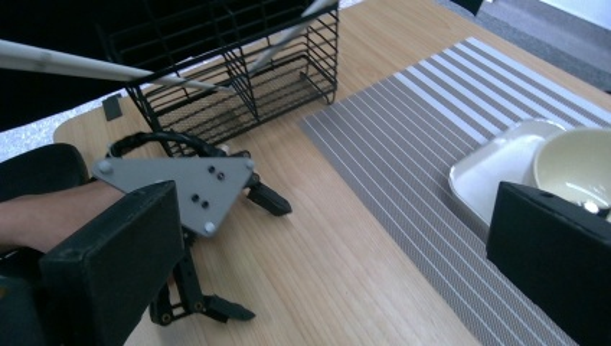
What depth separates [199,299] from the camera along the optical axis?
22.4cm

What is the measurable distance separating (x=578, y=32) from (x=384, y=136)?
62.33 inches

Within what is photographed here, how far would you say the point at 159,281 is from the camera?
2.93 inches

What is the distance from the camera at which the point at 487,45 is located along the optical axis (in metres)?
0.438

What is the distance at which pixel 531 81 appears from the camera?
388 mm

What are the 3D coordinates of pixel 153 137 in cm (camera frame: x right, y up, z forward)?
(-10.3, 2.5, 21.4)

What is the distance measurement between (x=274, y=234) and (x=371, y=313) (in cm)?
11.0

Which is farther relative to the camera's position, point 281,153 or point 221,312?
point 281,153

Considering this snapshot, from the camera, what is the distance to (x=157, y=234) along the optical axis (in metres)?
0.073

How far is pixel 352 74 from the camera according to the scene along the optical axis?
0.424 meters

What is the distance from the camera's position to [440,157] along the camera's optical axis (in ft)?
1.094

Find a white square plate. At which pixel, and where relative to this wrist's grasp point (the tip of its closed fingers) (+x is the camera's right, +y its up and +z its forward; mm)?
(490, 173), offset (180, 8, 202)

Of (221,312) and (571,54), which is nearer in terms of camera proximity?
(221,312)

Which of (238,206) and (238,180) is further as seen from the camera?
(238,206)

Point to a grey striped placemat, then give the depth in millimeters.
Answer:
(404, 144), 347 millimeters

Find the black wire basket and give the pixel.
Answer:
(238, 65)

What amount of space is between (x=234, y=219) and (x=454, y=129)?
26.3 cm

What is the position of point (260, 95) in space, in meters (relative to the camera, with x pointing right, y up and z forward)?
(-0.058, 0.102, 0.410)

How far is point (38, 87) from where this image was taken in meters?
1.033

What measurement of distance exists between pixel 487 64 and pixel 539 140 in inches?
5.43

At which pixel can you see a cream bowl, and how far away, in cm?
(577, 162), 27.0 cm
